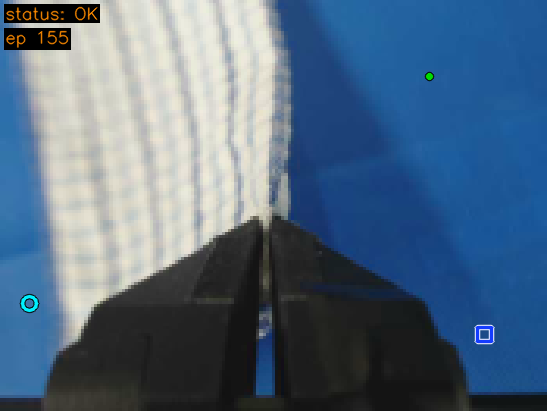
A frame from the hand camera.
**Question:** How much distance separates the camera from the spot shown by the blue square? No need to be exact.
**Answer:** 207 millimeters

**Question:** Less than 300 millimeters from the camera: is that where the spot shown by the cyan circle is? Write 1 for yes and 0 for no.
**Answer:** 1

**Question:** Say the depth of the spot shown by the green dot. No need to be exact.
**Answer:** 243 millimeters

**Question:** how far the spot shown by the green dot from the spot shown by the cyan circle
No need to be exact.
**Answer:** 199 millimeters

